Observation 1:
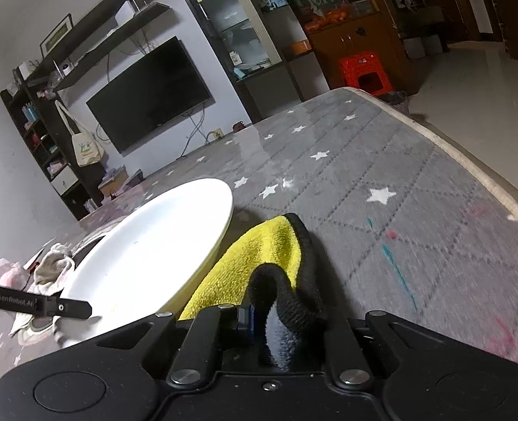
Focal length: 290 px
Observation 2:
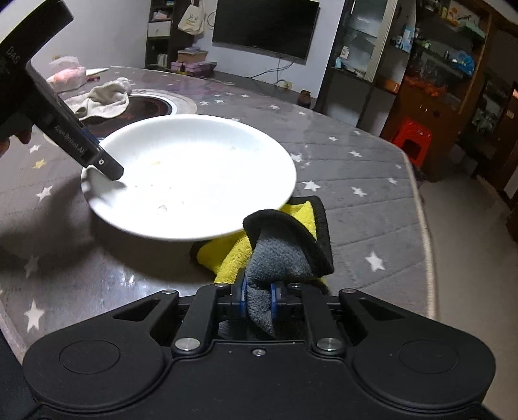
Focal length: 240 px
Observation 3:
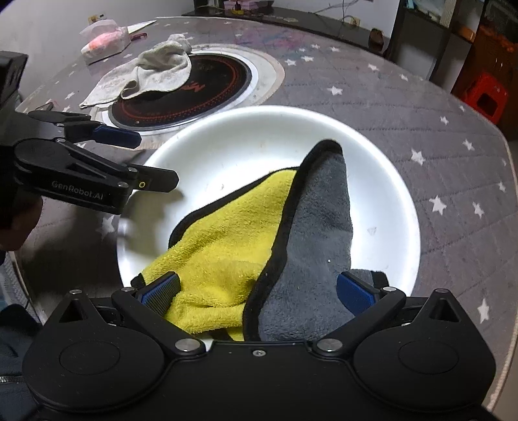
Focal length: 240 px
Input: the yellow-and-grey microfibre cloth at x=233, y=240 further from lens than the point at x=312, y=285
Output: Yes.
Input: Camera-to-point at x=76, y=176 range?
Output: About 3.9 in.
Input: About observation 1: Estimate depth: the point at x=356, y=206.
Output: I'd say 8.7 in.
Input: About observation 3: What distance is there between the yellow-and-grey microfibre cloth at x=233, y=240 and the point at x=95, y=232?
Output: approx 6.0 in
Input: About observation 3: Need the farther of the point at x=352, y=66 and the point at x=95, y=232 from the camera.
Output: The point at x=352, y=66 is the farther one.
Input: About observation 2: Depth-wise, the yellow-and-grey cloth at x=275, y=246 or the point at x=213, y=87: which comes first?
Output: The yellow-and-grey cloth at x=275, y=246 is closer.
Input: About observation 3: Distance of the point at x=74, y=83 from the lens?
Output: I'd estimate 15.4 in.
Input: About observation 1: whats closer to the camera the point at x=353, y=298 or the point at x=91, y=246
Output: The point at x=353, y=298 sits closer.
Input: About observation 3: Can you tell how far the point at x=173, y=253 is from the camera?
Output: Roughly 5.8 in.
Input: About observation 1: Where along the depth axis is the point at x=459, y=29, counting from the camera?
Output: The point at x=459, y=29 sits about 115.9 in away.
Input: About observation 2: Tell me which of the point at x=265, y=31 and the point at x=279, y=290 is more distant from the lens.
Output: Looks like the point at x=265, y=31.
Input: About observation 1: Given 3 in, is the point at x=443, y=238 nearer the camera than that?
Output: No.
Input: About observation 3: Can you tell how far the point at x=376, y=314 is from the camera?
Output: It's roughly 2.6 in from the lens.
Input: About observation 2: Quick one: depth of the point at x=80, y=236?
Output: The camera is 7.3 in from the point at x=80, y=236.
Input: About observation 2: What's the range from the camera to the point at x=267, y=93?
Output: Looks like 76.2 in.
